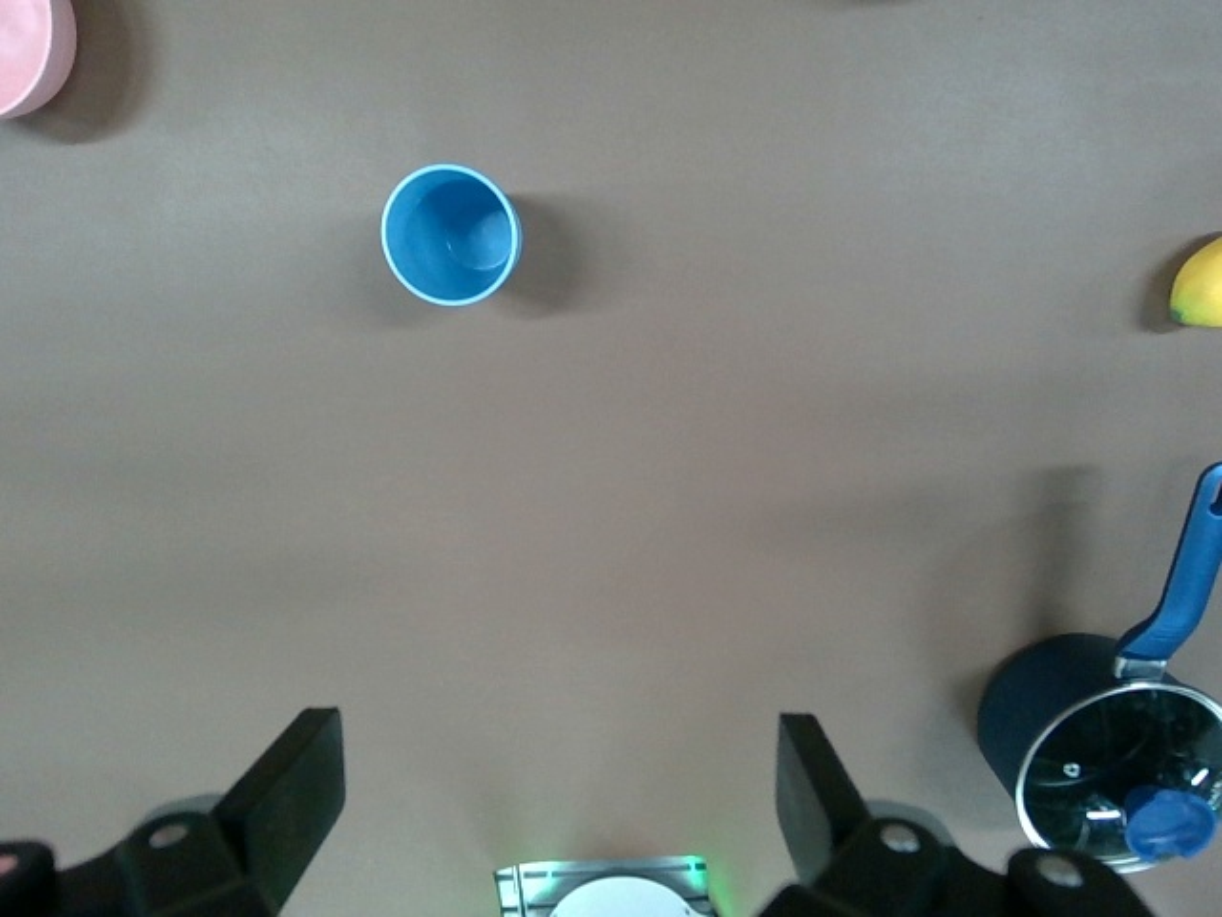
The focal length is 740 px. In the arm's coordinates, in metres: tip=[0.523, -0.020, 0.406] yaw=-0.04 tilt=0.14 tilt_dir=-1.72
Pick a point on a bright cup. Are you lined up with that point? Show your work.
Bright cup: pixel (451, 228)
Going straight down, the gripper lands at: (604, 401)
Offset right in the picture ≈ -0.105 m
Offset up in the picture ≈ 0.127 m
Picture right, in the arm's axes = (cos(yaw), sin(yaw)) = (cos(-0.04), sin(-0.04)) = (0.999, -0.040)
Picture up, in the arm's axes = (-sin(yaw), cos(yaw)) = (0.040, 0.999)
Move = offset right × picture right + offset up × picture up = -0.105 × (0.999, -0.040) + 0.127 × (0.040, 0.999) = (-0.100, 0.131) m
New position = tip + move = (0.523, -0.020) + (-0.100, 0.131) = (0.423, 0.111) m
Length of the move = √((-0.100)² + 0.131²) = 0.165 m
Lined up (within 0.02 m)? 0.165 ≥ 0.02, so no
